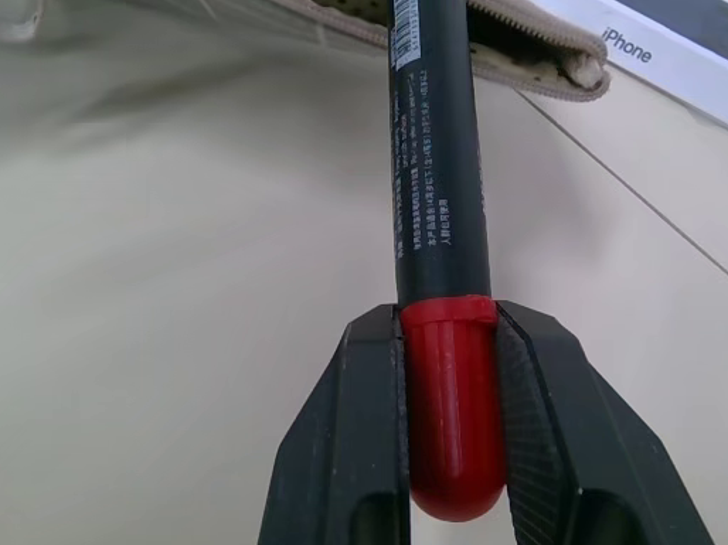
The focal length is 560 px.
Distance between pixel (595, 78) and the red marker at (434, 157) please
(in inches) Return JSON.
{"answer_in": 3.0}
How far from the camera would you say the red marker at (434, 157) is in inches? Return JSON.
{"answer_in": 3.9}
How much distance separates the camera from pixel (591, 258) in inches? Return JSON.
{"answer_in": 8.4}
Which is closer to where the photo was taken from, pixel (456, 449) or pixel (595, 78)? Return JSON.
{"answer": "pixel (456, 449)"}
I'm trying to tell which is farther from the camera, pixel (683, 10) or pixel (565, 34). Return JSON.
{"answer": "pixel (683, 10)"}
